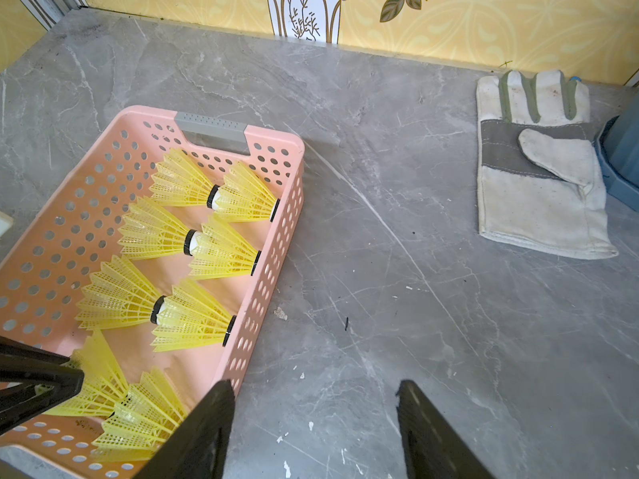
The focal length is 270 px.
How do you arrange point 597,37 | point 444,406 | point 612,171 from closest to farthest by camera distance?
point 444,406 < point 612,171 < point 597,37

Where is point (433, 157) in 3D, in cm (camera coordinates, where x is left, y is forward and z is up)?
(-14.6, 35.3, 9.7)

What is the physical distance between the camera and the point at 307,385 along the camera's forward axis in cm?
24.4

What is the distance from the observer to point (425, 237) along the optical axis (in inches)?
11.96

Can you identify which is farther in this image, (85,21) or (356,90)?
(85,21)

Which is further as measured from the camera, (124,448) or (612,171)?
(612,171)

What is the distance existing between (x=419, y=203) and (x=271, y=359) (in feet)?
0.754

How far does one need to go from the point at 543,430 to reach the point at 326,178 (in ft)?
0.994

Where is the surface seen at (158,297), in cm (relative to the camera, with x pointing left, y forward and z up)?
(16.6, 27.0, -5.6)

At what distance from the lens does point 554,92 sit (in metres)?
0.372

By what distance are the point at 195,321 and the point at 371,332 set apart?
164 millimetres

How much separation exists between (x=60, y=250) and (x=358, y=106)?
0.383 metres

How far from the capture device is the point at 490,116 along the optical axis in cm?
36.4

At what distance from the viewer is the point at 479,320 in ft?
0.875

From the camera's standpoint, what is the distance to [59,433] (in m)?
0.197

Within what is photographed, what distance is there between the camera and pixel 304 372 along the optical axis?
9.79 inches

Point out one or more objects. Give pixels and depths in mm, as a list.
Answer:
- glove (531, 186): 324 mm
- tabletop (374, 290): 280 mm

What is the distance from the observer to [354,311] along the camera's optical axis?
0.890ft
